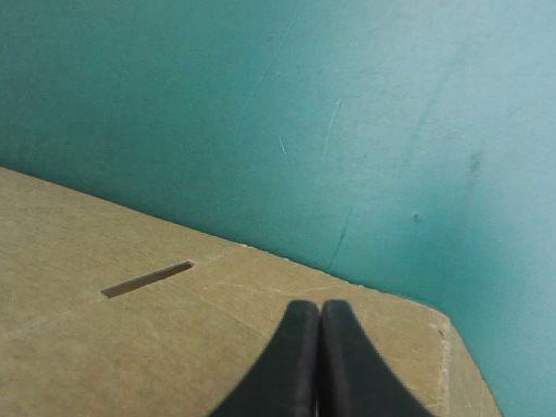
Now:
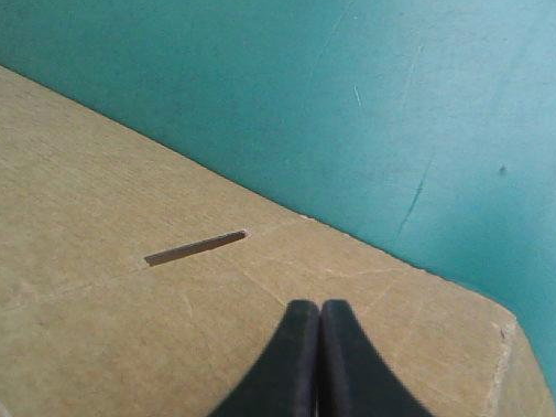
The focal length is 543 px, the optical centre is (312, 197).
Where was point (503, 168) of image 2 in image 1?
[417, 215]
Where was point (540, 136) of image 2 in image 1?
[447, 186]
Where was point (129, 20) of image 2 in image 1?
[56, 69]
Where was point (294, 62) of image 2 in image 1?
[221, 114]
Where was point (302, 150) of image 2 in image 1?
[231, 198]
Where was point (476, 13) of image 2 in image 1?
[387, 73]
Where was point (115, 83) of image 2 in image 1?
[43, 131]
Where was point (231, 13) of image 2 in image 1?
[159, 66]
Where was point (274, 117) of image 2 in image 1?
[204, 166]
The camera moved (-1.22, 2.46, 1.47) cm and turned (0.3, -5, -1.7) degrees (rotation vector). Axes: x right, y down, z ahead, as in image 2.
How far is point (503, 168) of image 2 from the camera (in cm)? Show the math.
In image 1: (417, 215)
Lens distortion: small
Without the rotation = (417, 215) rotated by (-0.3, 5, 1.7) degrees = (467, 222)
Disparity in y = 222 − 168 = 54 px
Pixels from centre = 222 − 197 = 25 px
Depth = (focal length × move down − pixels from centre × move ahead) ÷ disparity = (543 × 2.46 − 25 × 1.47) ÷ 54 = (1335.78 − 36.75) ÷ 54 = 1299.03 ÷ 54 = 24.1 cm
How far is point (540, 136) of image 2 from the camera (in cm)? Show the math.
In image 1: (447, 186)
Lens distortion: small
Without the rotation = (447, 186) rotated by (-0.3, 5, 1.7) degrees = (499, 193)
Disparity in y = 193 − 136 = 57 px
Pixels from centre = 193 − 197 = -4 px
Depth = (focal length × move down − pixels from centre × move ahead) ÷ disparity = (543 × 2.46 − (-4) × 1.47) ÷ 57 = (1335.78 − (-5.88)) ÷ 57 = 1341.66 ÷ 57 = 23.5 cm
